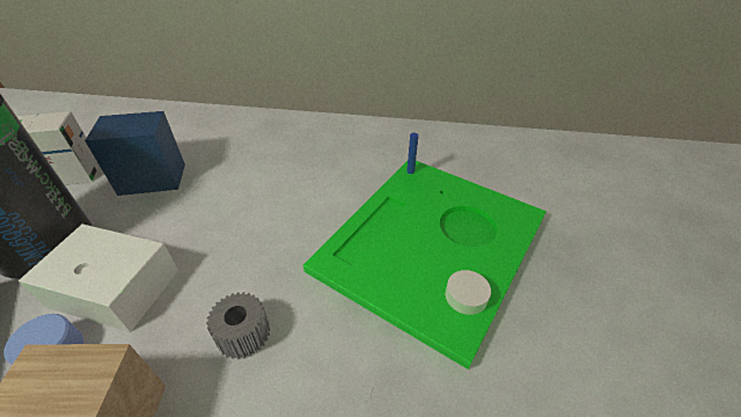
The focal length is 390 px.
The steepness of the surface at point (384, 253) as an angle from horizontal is 0°.
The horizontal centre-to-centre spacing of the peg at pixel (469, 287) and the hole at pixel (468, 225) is 2.7 inches.
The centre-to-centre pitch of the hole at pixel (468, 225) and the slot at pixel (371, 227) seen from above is 3.1 inches.
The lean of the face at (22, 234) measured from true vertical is 0°.
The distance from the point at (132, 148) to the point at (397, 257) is 9.2 inches.
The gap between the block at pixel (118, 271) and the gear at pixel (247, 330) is 2.2 inches.
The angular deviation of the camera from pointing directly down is 46°.
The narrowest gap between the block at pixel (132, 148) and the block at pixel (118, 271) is 2.6 inches.
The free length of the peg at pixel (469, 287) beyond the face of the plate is 0.4 inches.
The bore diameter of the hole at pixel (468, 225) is 1.8 inches.
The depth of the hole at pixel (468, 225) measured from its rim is 0.2 inches.
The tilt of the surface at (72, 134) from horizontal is 90°.
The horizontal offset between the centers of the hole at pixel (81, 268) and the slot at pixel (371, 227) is 7.8 inches.
